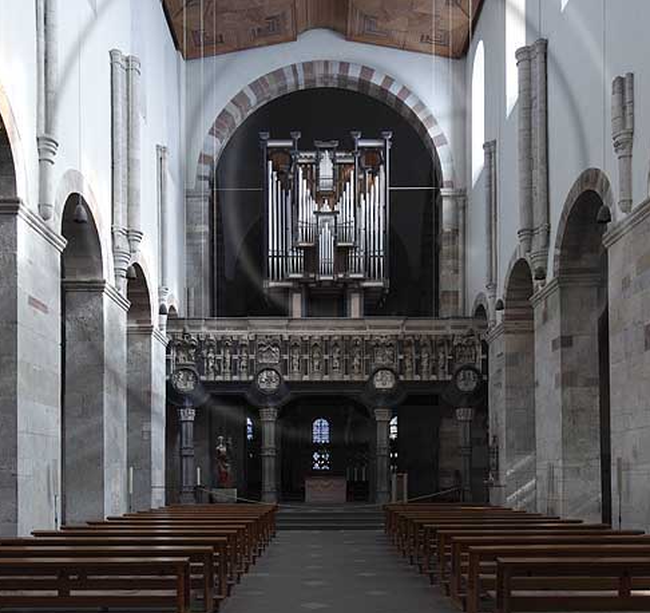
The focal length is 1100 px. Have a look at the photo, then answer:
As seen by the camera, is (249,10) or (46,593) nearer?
(46,593)

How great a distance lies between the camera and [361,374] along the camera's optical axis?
78.5 ft

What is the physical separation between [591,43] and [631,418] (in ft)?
16.4

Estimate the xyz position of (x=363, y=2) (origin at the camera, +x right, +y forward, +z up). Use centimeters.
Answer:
(90, 2535, 717)

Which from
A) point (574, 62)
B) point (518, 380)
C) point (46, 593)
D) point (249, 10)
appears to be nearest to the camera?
point (46, 593)

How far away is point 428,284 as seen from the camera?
94.9 feet

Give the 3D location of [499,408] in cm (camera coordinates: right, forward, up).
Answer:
(332, 2117, -192)

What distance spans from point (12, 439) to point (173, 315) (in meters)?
12.0

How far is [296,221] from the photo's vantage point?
2631cm

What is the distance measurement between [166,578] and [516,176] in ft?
39.7

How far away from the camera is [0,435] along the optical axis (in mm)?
11722

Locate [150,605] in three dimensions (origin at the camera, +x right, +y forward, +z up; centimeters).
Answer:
(-113, 735, -192)

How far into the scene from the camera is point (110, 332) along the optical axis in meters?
17.0

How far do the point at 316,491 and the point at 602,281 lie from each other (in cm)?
983

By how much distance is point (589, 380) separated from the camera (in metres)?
15.9

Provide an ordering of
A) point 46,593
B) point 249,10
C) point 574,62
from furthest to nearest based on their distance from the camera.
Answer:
point 249,10, point 574,62, point 46,593

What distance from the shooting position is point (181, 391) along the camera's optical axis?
2332 centimetres

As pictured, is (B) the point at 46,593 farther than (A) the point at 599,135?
No

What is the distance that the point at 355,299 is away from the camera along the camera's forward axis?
26614mm

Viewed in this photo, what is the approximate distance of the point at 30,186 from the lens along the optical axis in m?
12.4

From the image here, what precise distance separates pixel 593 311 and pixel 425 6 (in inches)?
444

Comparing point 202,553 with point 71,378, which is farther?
point 71,378

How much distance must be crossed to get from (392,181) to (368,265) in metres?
3.61
